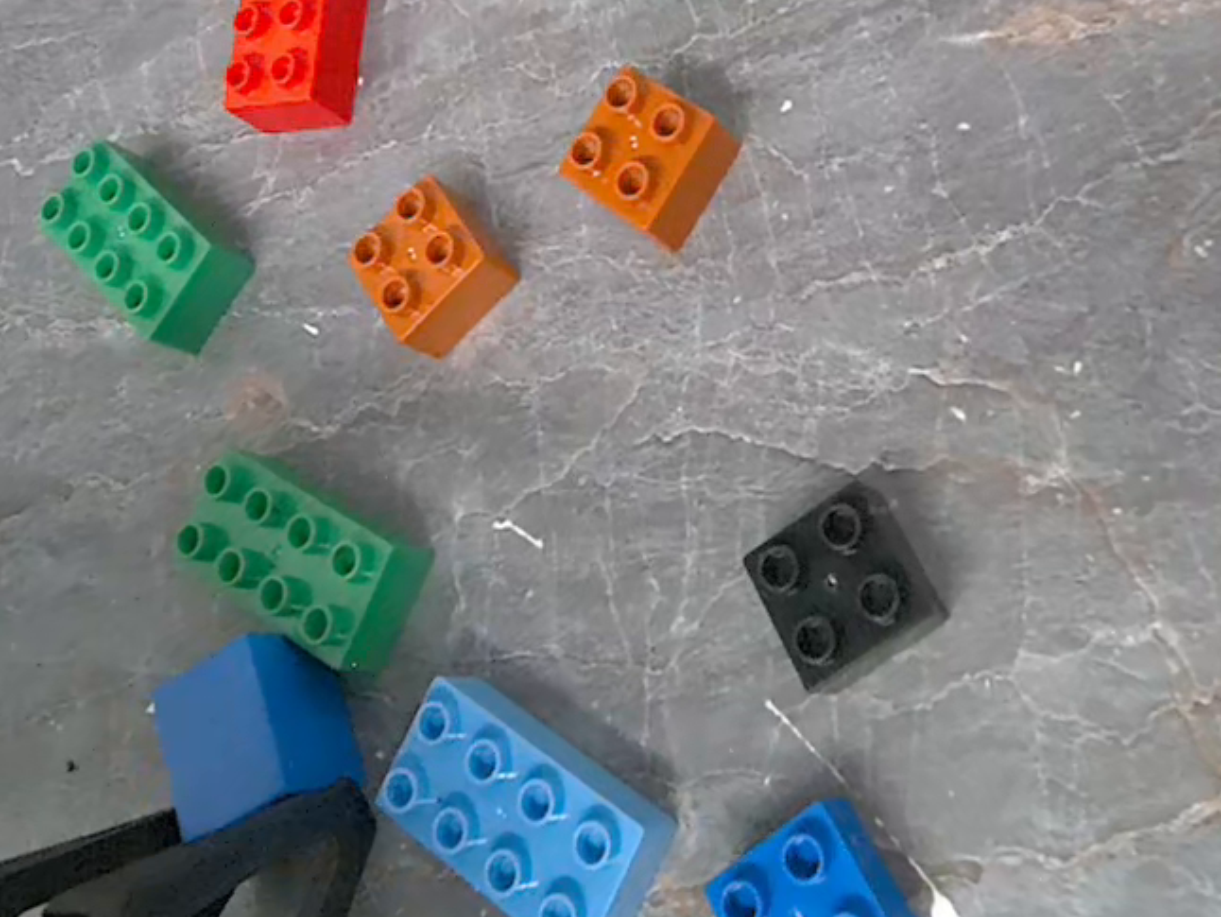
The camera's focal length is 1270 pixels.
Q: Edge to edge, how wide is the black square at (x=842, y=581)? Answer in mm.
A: Around 33 millimeters across.
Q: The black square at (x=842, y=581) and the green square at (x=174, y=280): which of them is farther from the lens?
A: the green square
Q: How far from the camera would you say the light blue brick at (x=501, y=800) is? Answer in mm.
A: I'd say 289 millimeters.
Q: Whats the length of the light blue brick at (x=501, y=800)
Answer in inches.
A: Roughly 2.6 inches.
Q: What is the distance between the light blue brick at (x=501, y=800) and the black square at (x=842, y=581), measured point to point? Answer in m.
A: Close to 0.092 meters.
